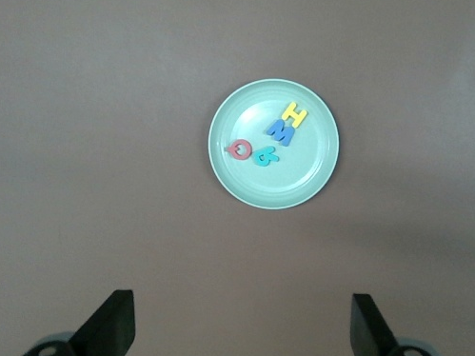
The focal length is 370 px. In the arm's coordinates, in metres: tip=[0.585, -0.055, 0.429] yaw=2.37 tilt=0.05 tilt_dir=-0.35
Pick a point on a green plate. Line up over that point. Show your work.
Green plate: at (244, 184)
Spot straight below the gripper: (272, 182)
Error right in the picture ≈ -0.046 m
Error up in the picture ≈ -0.001 m
Picture right, in the arm's axes = (cos(yaw), sin(yaw)) = (cos(2.37), sin(2.37)) = (-0.717, 0.697)
Picture up, in the arm's axes = (-sin(yaw), cos(yaw)) = (-0.697, -0.717)
Move = error right × picture right + error up × picture up = -0.046 × (-0.717, 0.697) + (-0.001) × (-0.697, -0.717) = (0.034, -0.031) m
New position = tip + move = (0.585, -0.055) + (0.034, -0.031) = (0.619, -0.086) m
Distance to move = √(0.034² + (-0.031)²) = 0.046 m
Already lined up (within 0.02 m)? 0.046 ≥ 0.02, so no
